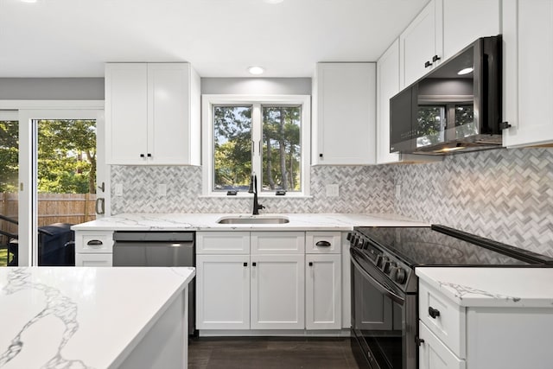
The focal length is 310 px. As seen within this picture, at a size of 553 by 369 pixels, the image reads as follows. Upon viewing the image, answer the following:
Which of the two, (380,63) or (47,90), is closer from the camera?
(380,63)

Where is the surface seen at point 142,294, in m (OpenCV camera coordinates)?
(-0.43, 0.35, 0.98)

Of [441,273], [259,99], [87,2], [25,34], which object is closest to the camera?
[441,273]

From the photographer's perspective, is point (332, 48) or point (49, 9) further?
point (332, 48)

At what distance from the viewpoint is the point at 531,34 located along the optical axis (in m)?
1.08

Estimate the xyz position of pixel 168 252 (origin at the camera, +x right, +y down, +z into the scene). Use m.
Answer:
(-0.82, 0.52, 2.34)

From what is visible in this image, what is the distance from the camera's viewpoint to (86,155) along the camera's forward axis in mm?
3133

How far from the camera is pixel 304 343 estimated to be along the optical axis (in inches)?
94.4

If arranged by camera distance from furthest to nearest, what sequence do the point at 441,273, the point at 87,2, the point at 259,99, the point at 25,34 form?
the point at 259,99 > the point at 25,34 > the point at 87,2 > the point at 441,273

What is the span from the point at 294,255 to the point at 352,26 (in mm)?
1696

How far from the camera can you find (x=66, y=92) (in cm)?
311

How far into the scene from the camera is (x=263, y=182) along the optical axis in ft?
10.6

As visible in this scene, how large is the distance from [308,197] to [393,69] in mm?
1372

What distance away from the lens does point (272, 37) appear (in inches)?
88.4

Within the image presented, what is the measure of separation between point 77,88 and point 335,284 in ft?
10.2

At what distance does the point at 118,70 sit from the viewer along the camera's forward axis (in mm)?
2680

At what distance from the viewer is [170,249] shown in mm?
2336

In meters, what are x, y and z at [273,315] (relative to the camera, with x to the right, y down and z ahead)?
(-0.02, 1.02, 2.39)

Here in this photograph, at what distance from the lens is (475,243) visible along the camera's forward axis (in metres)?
1.72

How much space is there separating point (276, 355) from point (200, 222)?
115cm

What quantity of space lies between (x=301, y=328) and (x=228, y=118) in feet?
6.93

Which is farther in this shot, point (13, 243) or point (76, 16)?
point (13, 243)

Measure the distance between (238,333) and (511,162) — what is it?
7.13 feet
